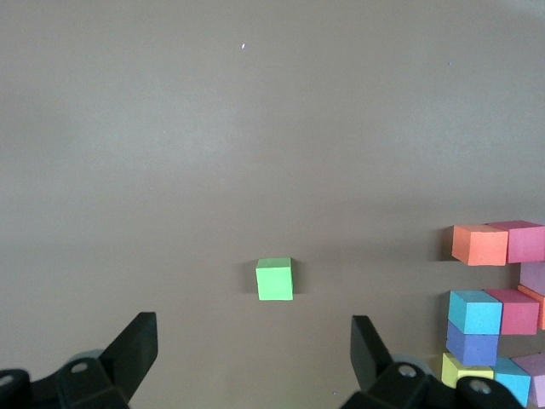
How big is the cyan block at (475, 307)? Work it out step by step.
Physical size ≈ 7.8 cm
Edges: (475, 290), (475, 334)
Apparent size = 334 − 290 = 44 px
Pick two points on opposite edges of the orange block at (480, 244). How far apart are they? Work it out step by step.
Physical size ≈ 7.0 cm
Edges: (480, 225), (480, 265)
Apparent size = 265 − 225 = 40 px
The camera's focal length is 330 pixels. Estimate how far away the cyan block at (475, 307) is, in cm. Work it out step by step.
Depth = focal length × physical size / apparent size = 330 × 7.8 / 44 = 58.5 cm
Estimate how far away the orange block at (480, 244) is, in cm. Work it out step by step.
Depth = focal length × physical size / apparent size = 330 × 7.0 / 40 = 57.8 cm
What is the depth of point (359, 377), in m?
0.133
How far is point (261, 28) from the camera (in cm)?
57.2
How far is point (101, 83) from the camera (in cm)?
59.4
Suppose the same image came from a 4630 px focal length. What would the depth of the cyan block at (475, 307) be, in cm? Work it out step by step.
Depth = focal length × physical size / apparent size = 4630 × 7.8 / 44 = 820.8 cm
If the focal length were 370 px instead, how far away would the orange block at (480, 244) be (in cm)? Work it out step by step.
Depth = focal length × physical size / apparent size = 370 × 7.0 / 40 = 64.8 cm
